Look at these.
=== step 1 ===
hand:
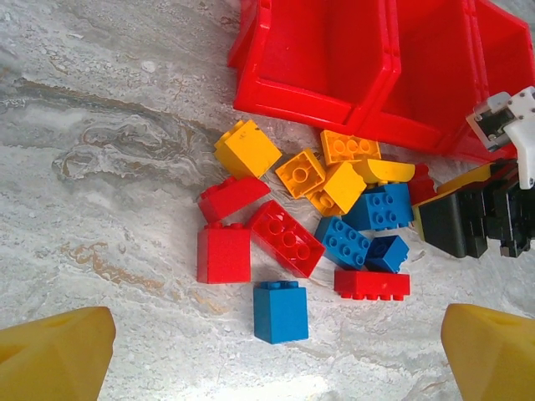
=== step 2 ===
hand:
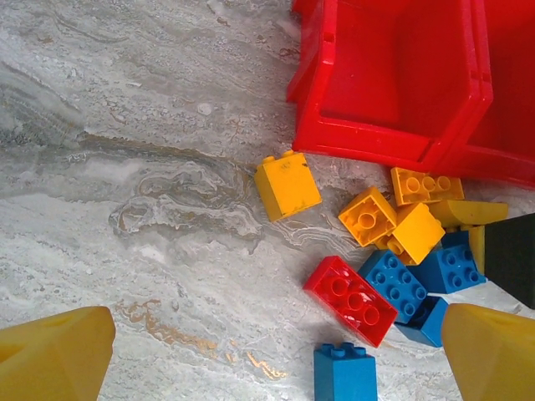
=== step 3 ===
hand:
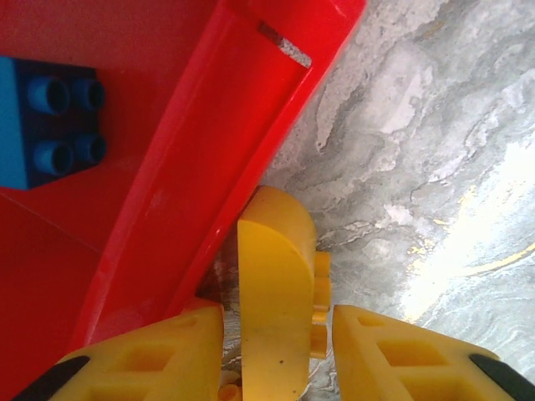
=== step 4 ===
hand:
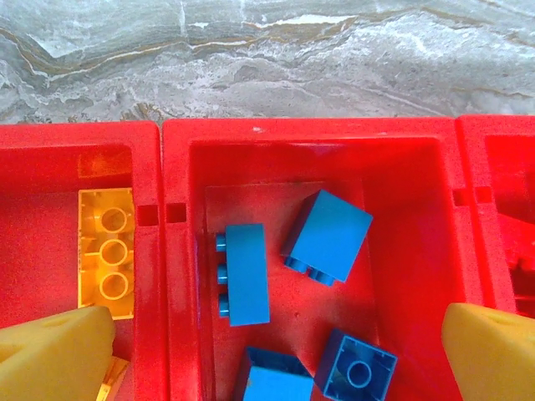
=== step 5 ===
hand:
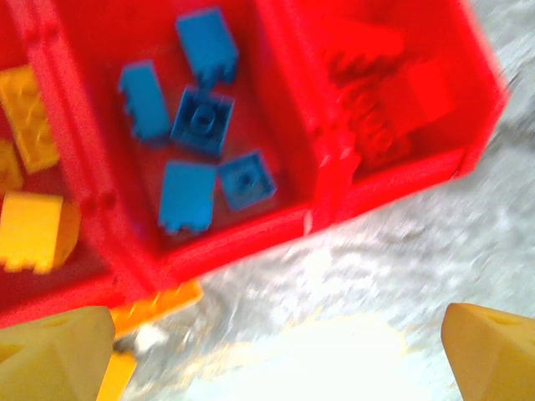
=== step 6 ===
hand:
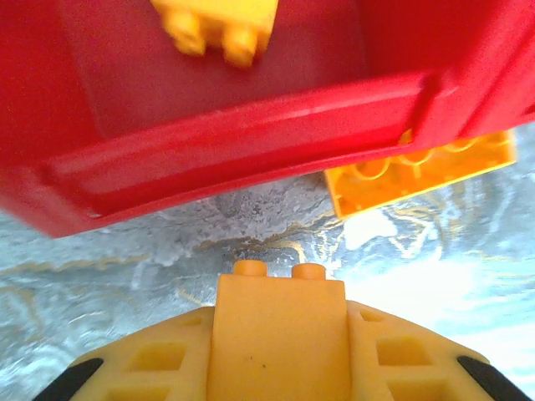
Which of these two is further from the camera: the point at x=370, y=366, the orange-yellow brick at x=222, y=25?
orange-yellow brick at x=222, y=25

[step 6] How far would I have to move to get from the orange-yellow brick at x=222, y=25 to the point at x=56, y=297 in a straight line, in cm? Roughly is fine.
11

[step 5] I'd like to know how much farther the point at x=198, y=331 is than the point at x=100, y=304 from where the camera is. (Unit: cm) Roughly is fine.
4

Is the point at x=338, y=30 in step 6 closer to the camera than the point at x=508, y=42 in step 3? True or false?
false

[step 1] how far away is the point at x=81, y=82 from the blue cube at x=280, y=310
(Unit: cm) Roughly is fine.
22

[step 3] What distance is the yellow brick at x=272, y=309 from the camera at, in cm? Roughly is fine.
9

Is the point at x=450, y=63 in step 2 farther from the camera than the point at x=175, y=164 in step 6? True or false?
true

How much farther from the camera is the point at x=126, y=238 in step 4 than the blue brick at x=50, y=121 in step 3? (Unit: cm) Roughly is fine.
8

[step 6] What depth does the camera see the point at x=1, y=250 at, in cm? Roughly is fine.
12

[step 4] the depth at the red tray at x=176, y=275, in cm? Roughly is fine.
11

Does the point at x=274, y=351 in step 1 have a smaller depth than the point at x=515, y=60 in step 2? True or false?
true

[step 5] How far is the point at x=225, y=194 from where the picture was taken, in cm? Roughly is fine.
22

